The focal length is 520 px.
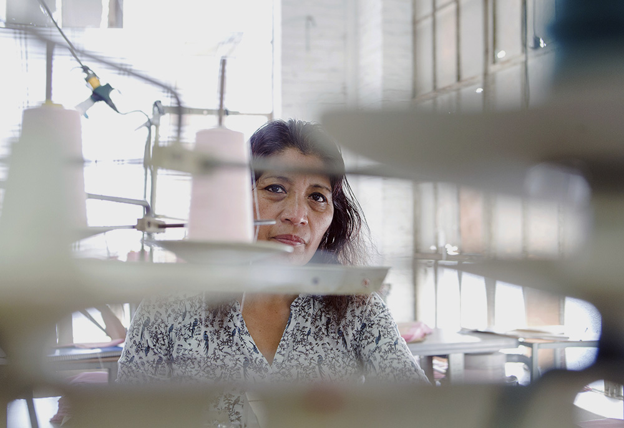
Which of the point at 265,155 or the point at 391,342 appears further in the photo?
the point at 391,342

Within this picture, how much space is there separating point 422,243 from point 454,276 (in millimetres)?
34

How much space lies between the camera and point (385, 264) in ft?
1.01

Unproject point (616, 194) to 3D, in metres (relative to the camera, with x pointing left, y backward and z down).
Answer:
(-0.17, -0.29, -0.01)

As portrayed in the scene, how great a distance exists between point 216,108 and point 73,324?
0.15 m

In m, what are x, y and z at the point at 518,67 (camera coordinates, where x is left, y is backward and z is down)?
(-0.12, -0.30, -0.09)

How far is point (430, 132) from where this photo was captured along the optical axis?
277 mm

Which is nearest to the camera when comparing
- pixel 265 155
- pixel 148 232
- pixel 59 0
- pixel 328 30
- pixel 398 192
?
pixel 59 0

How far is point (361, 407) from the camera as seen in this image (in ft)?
0.90

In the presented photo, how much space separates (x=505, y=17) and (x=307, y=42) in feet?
8.60

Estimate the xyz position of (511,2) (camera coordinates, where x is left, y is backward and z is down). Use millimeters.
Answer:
(-1002, -2609, -1061)

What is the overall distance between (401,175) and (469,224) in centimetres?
5

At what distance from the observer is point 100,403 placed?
9.7 inches

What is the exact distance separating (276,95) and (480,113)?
2208 millimetres

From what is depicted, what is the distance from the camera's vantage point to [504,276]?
29cm

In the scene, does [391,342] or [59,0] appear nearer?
[59,0]

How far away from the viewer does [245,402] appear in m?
0.40

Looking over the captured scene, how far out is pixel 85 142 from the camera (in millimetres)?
305

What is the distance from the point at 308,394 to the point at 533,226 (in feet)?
0.53

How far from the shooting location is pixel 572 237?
0.29m

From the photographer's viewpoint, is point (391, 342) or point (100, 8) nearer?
point (100, 8)

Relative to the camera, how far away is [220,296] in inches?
21.9

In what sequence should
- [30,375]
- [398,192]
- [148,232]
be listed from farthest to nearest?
[398,192], [148,232], [30,375]
